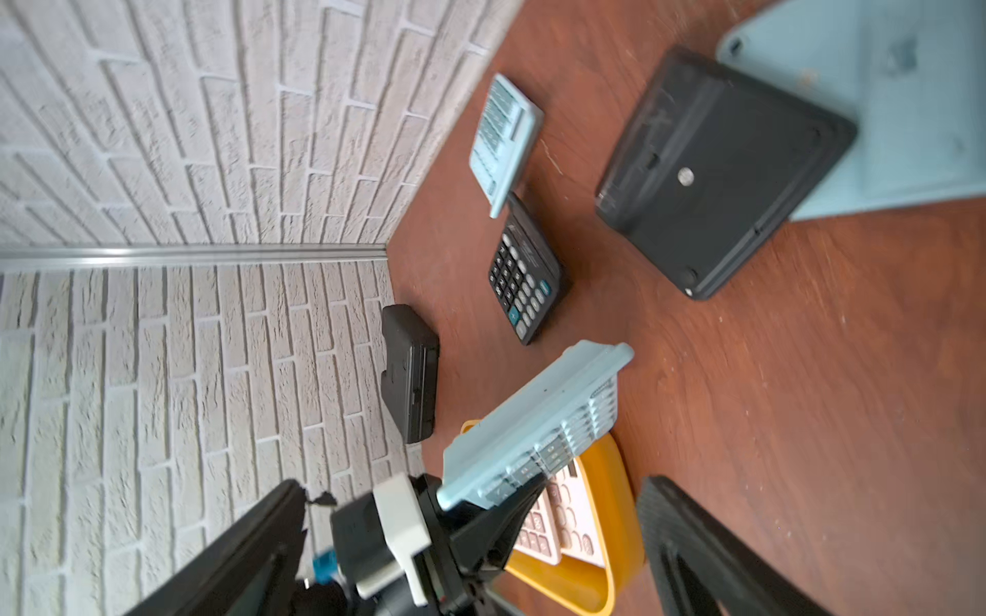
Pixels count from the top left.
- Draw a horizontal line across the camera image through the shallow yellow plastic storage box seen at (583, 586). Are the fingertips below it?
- no
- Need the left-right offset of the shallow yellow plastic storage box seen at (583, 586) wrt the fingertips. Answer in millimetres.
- 104 millimetres to the right
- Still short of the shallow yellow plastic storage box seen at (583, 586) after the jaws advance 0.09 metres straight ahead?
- yes
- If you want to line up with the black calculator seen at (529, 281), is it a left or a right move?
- right
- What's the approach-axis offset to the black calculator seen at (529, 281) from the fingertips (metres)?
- 0.31 metres
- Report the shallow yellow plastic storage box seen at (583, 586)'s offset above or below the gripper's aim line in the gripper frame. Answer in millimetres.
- 295 millimetres down
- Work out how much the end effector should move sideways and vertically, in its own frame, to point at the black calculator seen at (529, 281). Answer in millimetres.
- 58 millimetres to the right / 70 millimetres down
